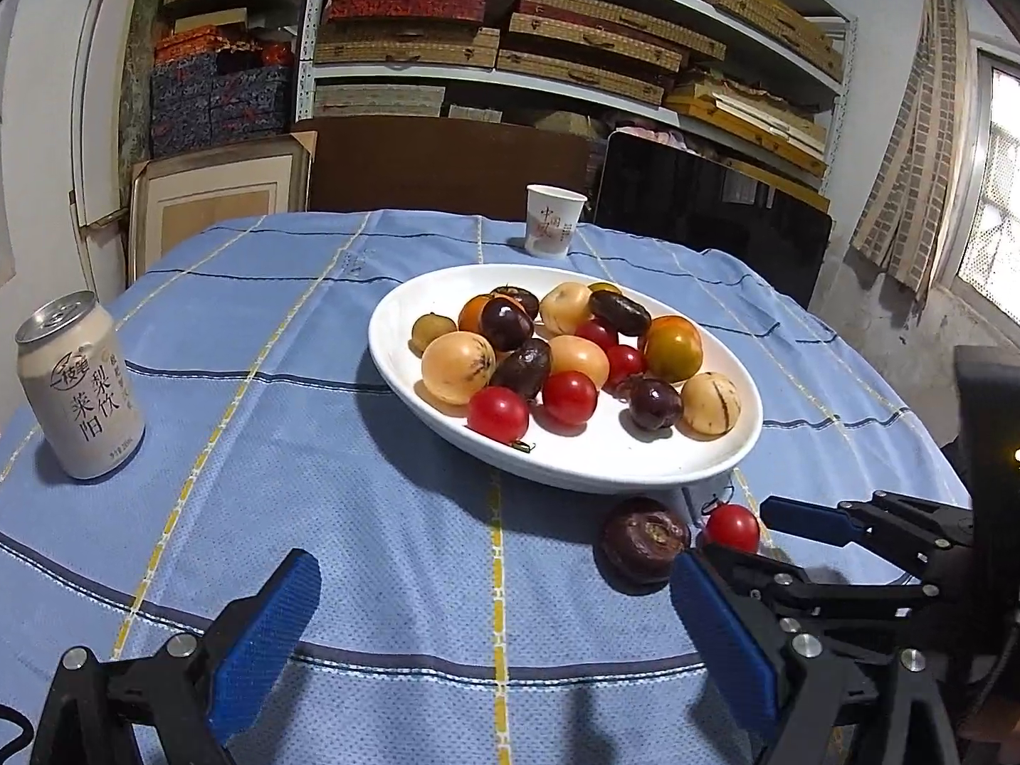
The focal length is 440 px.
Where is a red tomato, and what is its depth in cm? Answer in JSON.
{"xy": [498, 412], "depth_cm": 20.3}
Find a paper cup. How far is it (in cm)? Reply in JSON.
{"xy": [554, 210], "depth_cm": 45.3}
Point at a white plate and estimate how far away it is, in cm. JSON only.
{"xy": [640, 460], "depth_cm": 22.9}
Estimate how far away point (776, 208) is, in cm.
116.3
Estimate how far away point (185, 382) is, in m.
0.238
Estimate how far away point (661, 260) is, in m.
0.594
